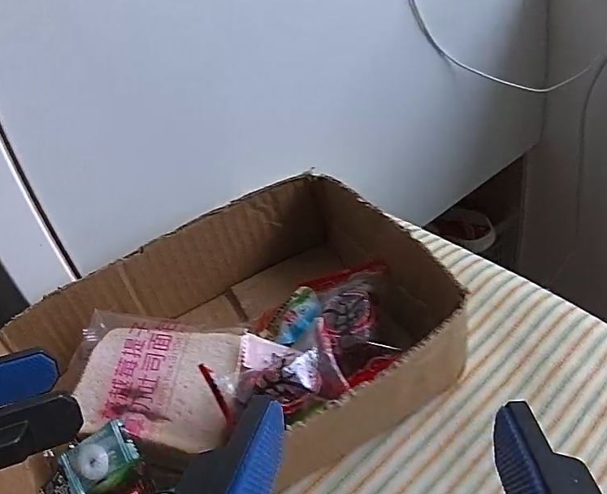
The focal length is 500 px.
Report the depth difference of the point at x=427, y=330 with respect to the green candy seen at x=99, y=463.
approx. 5.3 cm

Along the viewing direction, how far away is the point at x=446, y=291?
approx. 24.3 cm

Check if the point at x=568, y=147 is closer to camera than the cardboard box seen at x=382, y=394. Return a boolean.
false

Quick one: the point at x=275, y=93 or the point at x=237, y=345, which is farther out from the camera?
the point at x=275, y=93

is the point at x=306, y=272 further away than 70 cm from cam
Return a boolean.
false

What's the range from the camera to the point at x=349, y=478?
approx. 23.1 cm

